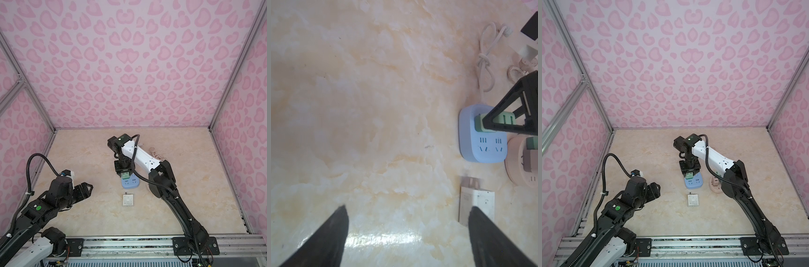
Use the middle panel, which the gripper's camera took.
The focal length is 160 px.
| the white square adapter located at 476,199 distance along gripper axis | 11.2 cm |
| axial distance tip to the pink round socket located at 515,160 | 19.7 cm |
